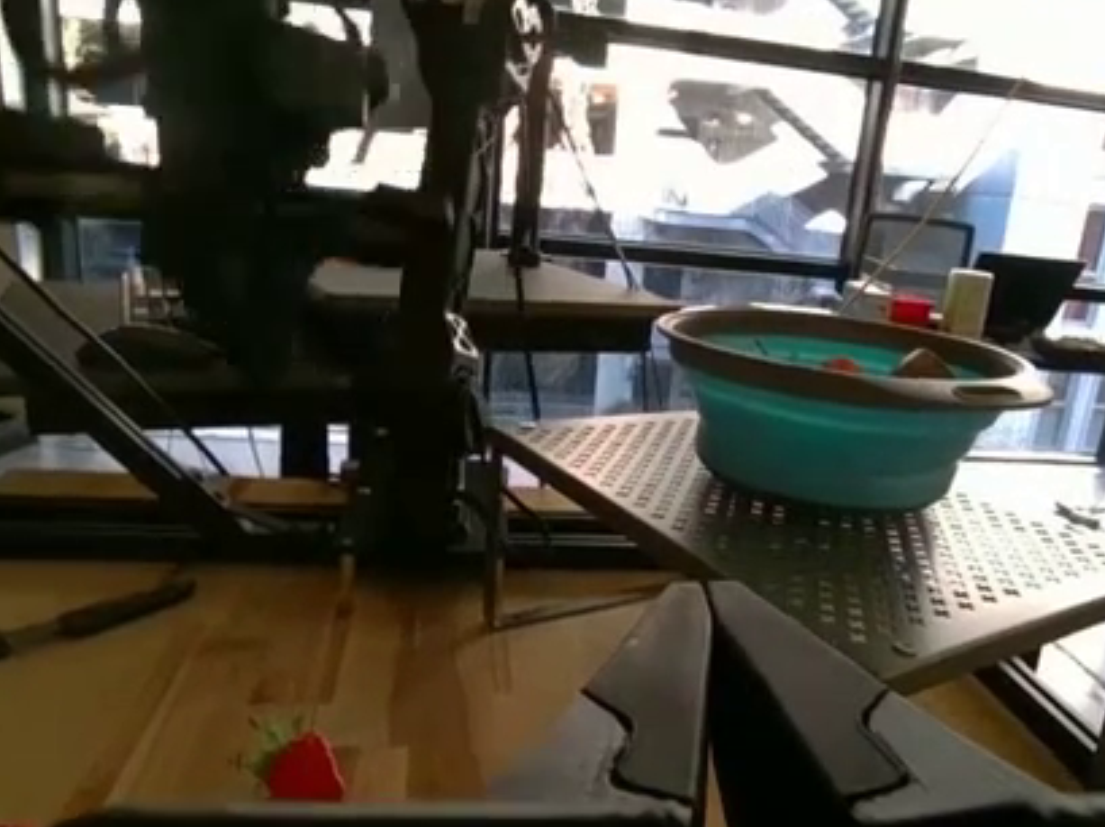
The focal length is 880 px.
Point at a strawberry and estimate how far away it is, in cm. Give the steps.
Position in the image: (295, 768)
Edge pixels: (255, 762), (336, 762)
Apparent size = 336 − 255 = 81 px
Physical size ≈ 3.7 cm
Distance from the camera = focal length × physical size ÷ apparent size = 880 × 3.7 ÷ 81 = 40.2 cm
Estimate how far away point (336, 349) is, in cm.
95.4
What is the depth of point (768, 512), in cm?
43.8
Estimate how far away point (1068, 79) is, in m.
3.45
